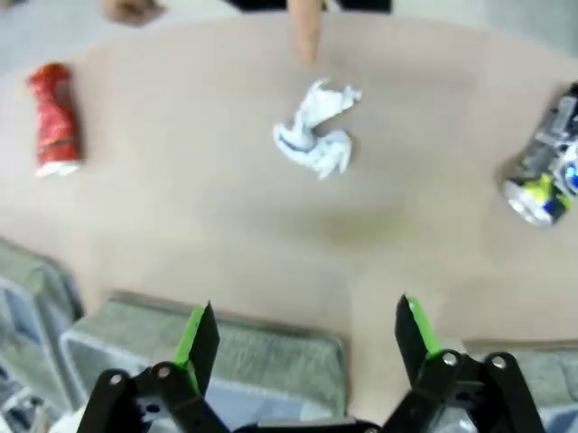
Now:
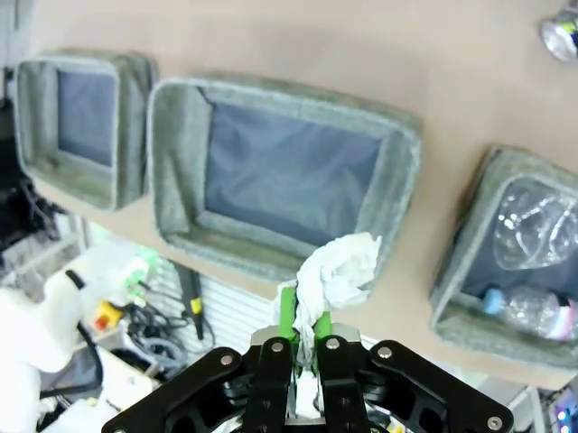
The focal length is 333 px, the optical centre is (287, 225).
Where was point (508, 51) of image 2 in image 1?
[454, 234]
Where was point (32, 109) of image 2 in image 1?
out of view
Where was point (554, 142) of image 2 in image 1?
[521, 321]
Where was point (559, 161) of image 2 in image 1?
[529, 338]
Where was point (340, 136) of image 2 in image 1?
hidden
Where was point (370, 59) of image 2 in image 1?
[276, 280]
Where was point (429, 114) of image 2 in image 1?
[356, 332]
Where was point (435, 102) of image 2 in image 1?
[362, 318]
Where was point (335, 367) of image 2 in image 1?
on the gripper
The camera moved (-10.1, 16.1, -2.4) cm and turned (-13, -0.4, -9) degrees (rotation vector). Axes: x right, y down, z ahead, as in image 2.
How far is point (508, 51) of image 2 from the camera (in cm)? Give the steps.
In image 1: (454, 234)
Lens distortion: too large to triangulate
Estimated depth ≈ 26.3 cm
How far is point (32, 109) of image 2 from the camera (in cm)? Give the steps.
In image 1: out of view, so can't triangulate
Estimated depth ≈ 45.9 cm
